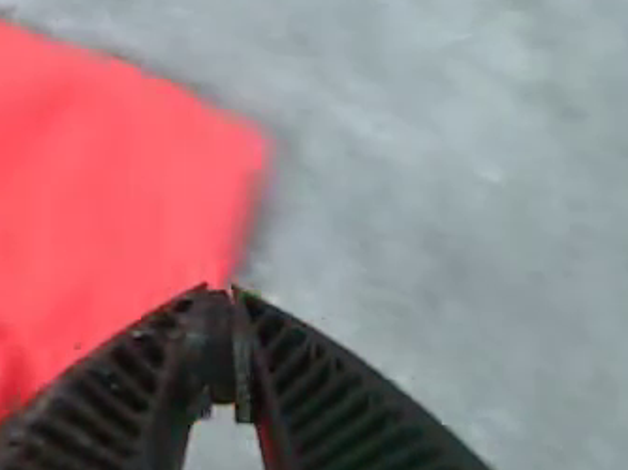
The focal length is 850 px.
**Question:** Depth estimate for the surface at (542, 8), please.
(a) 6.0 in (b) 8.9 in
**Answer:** (b) 8.9 in

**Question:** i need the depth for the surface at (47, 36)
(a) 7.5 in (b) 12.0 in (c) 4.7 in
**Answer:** (a) 7.5 in

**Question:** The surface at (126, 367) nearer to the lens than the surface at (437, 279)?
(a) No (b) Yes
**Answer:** (b) Yes

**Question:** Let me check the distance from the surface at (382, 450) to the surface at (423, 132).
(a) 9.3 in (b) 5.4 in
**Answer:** (b) 5.4 in

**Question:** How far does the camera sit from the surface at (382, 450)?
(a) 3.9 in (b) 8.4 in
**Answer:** (a) 3.9 in

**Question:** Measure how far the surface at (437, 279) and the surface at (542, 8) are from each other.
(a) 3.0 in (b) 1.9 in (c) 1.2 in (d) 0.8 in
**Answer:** (a) 3.0 in

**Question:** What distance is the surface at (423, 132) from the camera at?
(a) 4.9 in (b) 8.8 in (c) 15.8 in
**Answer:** (b) 8.8 in

